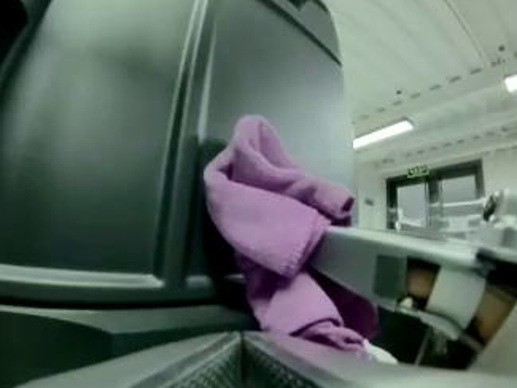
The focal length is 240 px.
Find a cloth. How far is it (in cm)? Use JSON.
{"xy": [279, 229], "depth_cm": 13.2}
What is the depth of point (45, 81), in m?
0.11
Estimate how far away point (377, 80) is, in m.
2.11
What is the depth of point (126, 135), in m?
0.14
